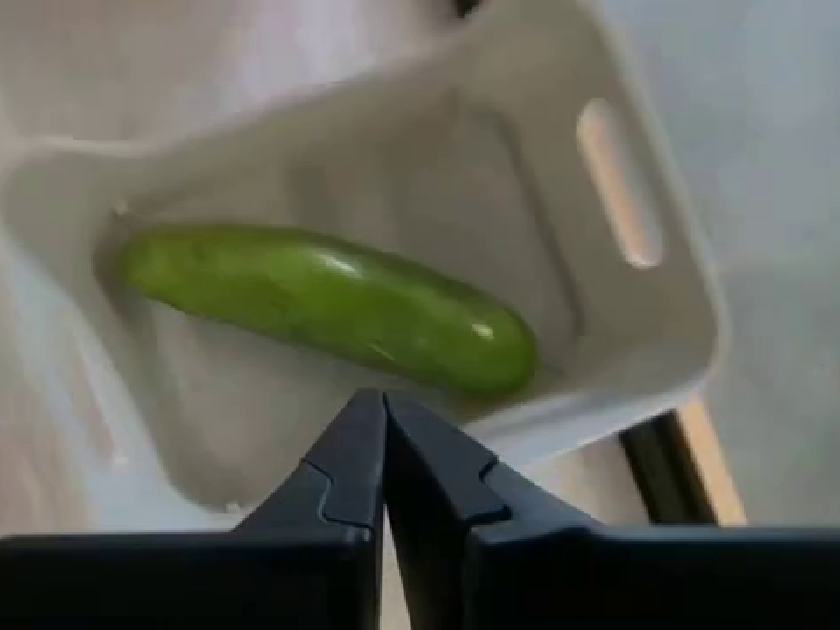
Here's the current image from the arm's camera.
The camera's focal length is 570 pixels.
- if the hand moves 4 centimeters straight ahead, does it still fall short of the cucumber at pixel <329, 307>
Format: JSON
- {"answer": true}
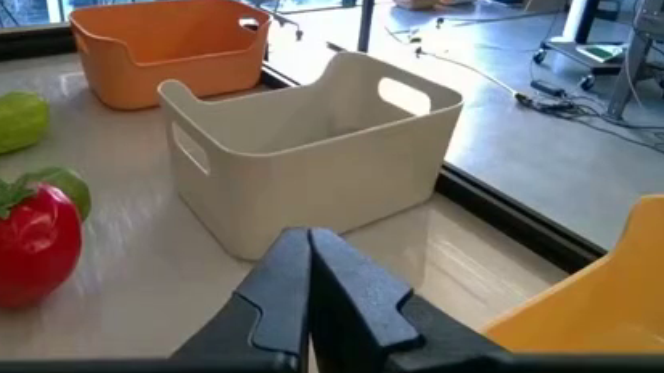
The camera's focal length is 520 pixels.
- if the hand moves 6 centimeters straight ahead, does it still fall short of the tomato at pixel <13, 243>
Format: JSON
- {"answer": true}
